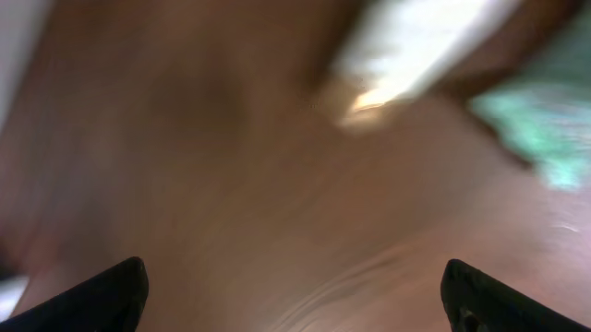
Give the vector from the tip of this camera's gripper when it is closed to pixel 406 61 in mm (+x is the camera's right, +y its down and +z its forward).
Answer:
(72, -100, 93)

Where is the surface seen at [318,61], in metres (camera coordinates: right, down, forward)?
(0.021, -0.085, 0.245)

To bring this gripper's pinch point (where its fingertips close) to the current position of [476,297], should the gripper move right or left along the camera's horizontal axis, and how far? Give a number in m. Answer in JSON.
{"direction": "right", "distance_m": 0.048}

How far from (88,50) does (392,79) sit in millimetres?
309

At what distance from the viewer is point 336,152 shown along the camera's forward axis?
0.256m

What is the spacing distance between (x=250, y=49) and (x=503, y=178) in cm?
22.7

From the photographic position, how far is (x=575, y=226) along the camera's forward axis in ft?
0.708

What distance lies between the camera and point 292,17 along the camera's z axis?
0.244 m

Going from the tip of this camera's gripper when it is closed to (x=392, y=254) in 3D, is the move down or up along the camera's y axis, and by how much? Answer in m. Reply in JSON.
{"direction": "down", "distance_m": 0.043}

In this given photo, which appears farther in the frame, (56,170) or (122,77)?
(56,170)

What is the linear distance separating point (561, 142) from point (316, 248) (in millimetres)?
203

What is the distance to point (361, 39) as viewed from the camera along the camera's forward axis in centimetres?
20.3

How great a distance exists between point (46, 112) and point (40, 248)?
0.189m

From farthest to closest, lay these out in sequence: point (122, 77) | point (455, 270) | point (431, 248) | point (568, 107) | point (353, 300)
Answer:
point (122, 77) → point (353, 300) → point (431, 248) → point (568, 107) → point (455, 270)

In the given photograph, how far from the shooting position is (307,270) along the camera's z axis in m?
0.287

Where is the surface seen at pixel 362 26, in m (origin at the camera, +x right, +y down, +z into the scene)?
(0.049, -0.097, 0.209)

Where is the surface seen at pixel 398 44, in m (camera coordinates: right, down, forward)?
(0.065, -0.074, 0.184)

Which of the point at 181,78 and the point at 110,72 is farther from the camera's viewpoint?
the point at 110,72

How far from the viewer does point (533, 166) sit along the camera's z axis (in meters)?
0.216

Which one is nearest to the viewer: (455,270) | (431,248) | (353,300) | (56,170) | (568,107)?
(455,270)

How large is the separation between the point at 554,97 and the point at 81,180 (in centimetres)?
45.6

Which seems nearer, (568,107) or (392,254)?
(568,107)

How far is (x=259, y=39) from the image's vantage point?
0.839 feet

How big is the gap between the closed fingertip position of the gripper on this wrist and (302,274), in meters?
0.207

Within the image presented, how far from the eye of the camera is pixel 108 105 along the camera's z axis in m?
0.318

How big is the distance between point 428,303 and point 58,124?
1.420ft

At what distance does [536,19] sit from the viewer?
0.198 m
